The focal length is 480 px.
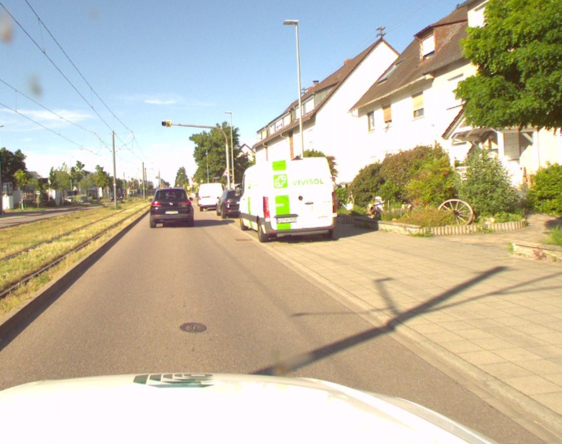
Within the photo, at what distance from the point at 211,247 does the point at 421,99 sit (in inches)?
640

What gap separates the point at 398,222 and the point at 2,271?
10.2 m

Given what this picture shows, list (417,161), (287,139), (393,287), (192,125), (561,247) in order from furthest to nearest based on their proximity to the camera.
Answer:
(287,139) → (192,125) → (417,161) → (561,247) → (393,287)

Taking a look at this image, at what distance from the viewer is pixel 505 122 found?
30.3 ft

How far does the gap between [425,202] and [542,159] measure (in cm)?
469

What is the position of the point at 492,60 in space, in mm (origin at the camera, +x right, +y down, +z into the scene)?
(3324, -2665, 8889)

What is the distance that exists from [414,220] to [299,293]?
741 centimetres

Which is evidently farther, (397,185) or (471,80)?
(397,185)

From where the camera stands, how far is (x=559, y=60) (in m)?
7.97

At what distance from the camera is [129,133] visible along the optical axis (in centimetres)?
4243

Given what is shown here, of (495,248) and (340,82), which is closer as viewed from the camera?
(495,248)

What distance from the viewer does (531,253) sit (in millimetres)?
9580

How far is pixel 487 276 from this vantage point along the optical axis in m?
8.08

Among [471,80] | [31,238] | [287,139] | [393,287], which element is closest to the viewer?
[393,287]

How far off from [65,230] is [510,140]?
17405mm

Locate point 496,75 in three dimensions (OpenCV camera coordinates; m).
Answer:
(3.42, -2.44, 9.00)

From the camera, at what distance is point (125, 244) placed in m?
13.5

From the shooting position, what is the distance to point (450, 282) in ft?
25.7

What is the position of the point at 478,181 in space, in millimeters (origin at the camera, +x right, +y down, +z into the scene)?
(5014, -1128, 14593)

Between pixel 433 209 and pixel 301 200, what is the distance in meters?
3.65

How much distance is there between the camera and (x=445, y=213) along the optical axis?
14.4 m

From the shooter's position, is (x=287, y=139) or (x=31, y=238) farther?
(x=287, y=139)

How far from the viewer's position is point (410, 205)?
1747 centimetres
